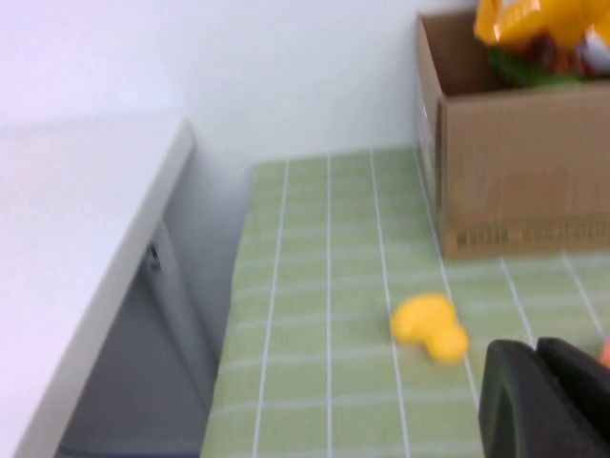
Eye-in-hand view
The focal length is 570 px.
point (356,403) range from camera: 39.2 cm.
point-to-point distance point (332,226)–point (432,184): 10.8 cm.
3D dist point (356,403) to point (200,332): 43.8 cm.
